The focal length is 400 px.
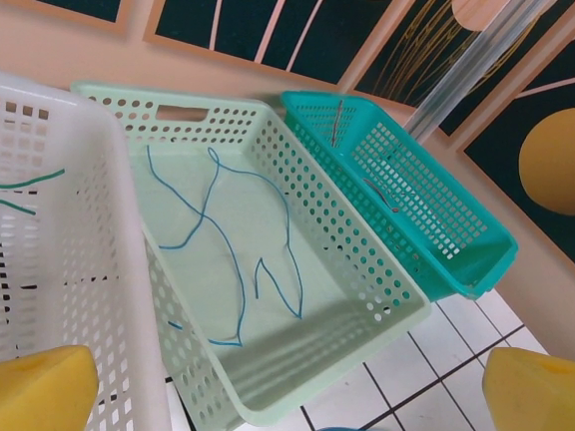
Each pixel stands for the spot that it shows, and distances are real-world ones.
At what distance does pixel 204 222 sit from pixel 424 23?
48.5cm

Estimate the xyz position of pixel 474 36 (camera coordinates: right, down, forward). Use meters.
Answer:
(0.340, -0.325, 0.719)

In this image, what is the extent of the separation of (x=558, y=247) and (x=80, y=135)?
0.731m

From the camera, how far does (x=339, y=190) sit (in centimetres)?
49.6

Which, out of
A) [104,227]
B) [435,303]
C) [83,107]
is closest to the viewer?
[104,227]

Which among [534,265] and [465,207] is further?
[534,265]

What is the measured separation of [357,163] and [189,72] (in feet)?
1.143

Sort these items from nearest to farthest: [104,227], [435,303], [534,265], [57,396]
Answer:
1. [57,396]
2. [104,227]
3. [435,303]
4. [534,265]

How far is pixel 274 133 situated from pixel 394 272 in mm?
240

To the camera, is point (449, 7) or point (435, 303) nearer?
point (435, 303)

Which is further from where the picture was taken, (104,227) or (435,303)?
(435,303)

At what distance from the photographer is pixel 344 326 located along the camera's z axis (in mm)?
435

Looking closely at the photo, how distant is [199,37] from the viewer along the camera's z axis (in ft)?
1.533

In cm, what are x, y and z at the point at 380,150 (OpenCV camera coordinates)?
(16.4, -11.5, 69.6)

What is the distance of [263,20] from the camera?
492 mm

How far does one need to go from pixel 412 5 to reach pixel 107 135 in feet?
1.642

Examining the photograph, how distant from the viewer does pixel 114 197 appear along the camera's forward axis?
0.872 ft

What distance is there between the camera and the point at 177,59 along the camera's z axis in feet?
1.557

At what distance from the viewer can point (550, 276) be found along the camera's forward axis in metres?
0.677

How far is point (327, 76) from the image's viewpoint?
62.1 centimetres

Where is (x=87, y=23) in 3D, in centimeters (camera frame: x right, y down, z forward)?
(-20.3, -19.5, 39.8)

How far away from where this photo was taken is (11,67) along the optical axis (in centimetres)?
39.4

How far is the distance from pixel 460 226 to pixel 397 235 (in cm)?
23.4
